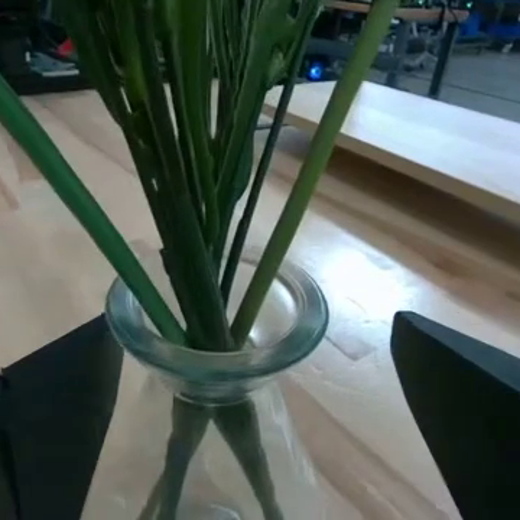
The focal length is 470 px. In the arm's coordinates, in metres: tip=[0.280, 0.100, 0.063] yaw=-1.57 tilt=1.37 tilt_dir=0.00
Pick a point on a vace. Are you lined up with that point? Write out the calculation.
Vace: pixel (217, 332)
Spot straight below the gripper: (270, 335)
Error right in the picture ≈ -0.012 m
Error up in the picture ≈ -0.013 m
Picture right, in the arm's axes = (cos(yaw), sin(yaw)) = (cos(-1.57), sin(-1.57)) = (0.001, -1.000)
Picture up, in the arm's axes = (-sin(yaw), cos(yaw)) = (1.000, 0.001)
Move = error right × picture right + error up × picture up = -0.012 × (0.001, -1.000) + (-0.013) × (1.000, 0.001) = (-0.013, 0.012) m
Target = tip + move = (0.280, 0.100) + (-0.013, 0.012) = (0.267, 0.112) m
Distance to move = √((-0.013)² + 0.012²) = 0.018 m
Lined up (within 0.02 m)? 0.018 < 0.02, so yes
